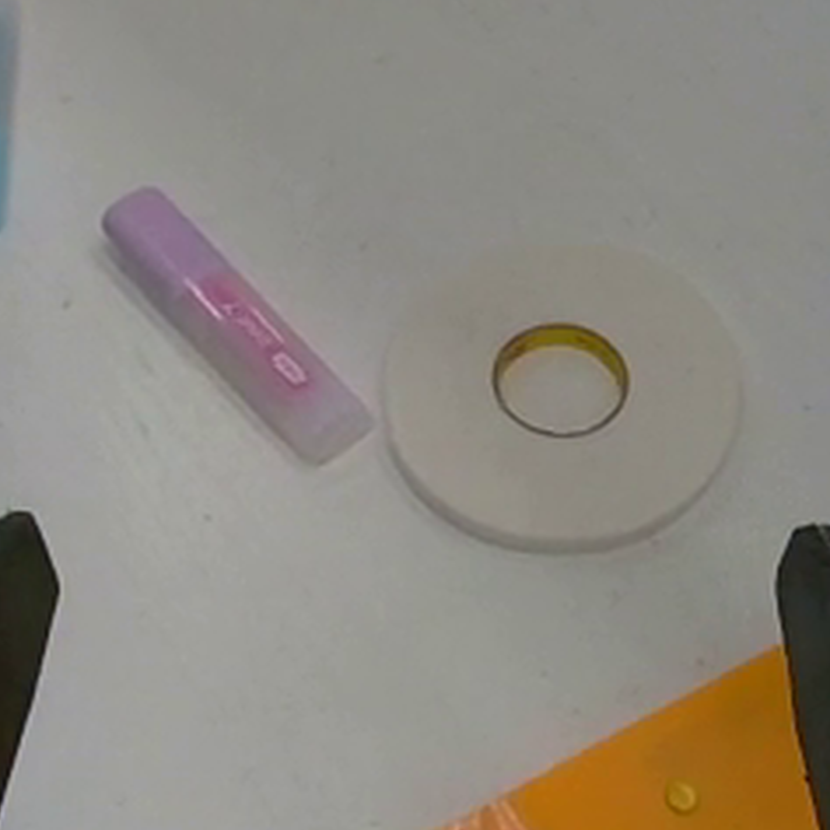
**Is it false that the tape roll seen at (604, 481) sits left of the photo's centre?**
yes

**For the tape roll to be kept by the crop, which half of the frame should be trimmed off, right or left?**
left

